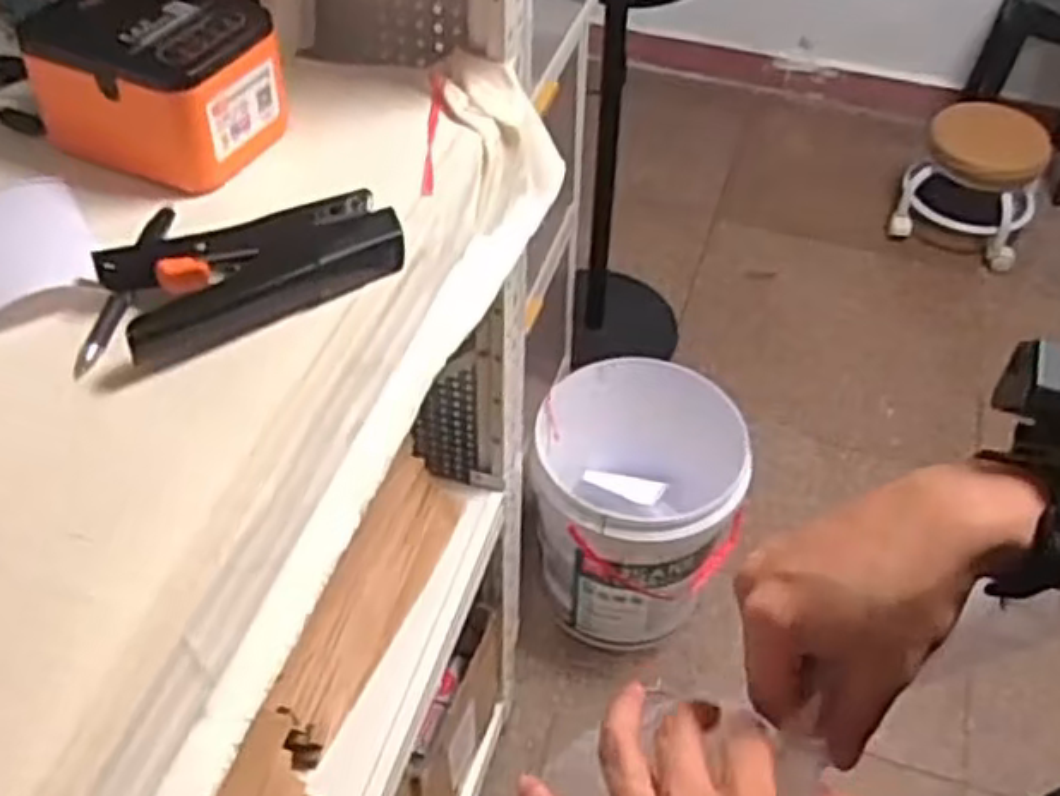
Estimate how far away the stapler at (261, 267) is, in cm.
62.6
